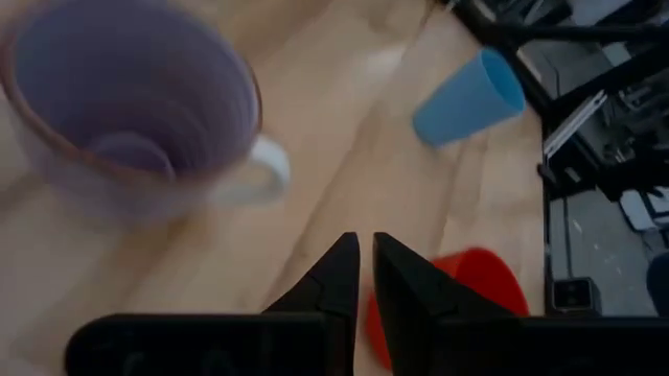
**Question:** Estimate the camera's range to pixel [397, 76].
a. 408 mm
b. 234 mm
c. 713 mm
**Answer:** a.

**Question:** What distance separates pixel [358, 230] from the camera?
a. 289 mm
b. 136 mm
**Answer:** a.

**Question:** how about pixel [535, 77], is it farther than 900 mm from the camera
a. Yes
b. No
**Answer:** b.

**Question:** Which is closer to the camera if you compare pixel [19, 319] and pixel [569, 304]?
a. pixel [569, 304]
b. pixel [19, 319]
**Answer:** b.

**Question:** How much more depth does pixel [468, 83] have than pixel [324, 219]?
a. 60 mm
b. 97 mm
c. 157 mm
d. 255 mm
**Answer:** a.

